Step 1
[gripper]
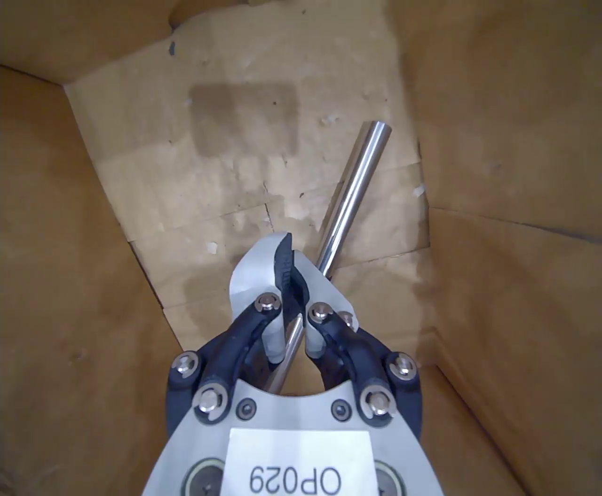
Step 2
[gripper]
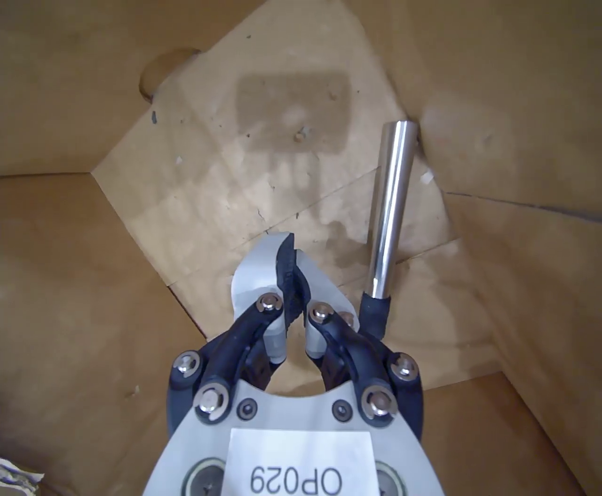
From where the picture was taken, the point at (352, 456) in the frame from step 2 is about 7.4 centimeters away.
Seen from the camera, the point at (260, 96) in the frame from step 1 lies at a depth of 49.0 centimeters.
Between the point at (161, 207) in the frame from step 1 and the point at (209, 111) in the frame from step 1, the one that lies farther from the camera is the point at (161, 207) in the frame from step 1.
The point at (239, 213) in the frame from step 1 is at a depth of 57.1 centimeters.
